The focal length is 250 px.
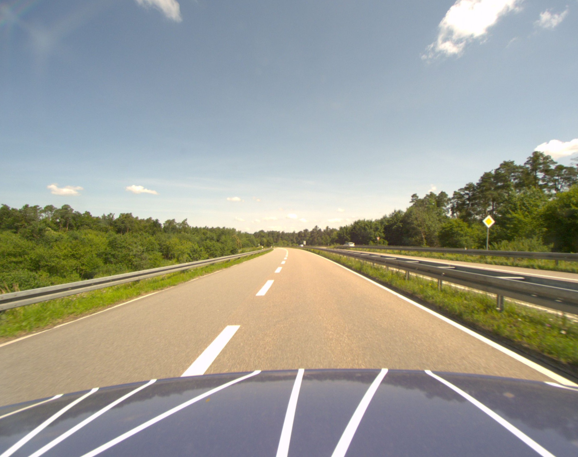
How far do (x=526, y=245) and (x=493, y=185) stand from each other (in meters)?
60.0

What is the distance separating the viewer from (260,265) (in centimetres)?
1970

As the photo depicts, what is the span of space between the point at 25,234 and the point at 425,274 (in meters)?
60.0

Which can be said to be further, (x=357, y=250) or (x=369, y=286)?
(x=357, y=250)

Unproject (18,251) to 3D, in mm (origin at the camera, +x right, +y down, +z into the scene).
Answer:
(-37799, 3365, 36690)

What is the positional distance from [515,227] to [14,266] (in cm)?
6577

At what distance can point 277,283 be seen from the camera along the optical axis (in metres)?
10.2

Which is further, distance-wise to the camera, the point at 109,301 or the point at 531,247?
the point at 531,247

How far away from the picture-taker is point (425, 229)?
5087 centimetres

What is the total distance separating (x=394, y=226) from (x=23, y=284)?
7065 centimetres

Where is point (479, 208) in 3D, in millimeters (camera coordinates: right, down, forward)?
(55896, -5704, 69400)

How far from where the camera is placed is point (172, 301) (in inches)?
308

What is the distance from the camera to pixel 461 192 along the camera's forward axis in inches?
3055

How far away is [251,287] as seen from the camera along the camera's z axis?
974cm

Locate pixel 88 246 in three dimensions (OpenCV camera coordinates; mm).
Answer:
(-36533, 3499, 47270)

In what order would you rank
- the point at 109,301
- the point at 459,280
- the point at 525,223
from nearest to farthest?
1. the point at 459,280
2. the point at 109,301
3. the point at 525,223

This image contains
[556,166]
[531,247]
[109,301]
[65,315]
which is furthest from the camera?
[556,166]

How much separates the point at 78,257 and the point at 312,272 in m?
49.6

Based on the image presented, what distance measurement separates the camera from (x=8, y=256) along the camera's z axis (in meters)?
38.9

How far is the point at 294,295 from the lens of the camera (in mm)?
7859

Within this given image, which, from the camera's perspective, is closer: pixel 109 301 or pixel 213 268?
pixel 109 301

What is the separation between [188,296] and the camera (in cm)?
847

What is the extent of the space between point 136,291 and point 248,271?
7.70 meters
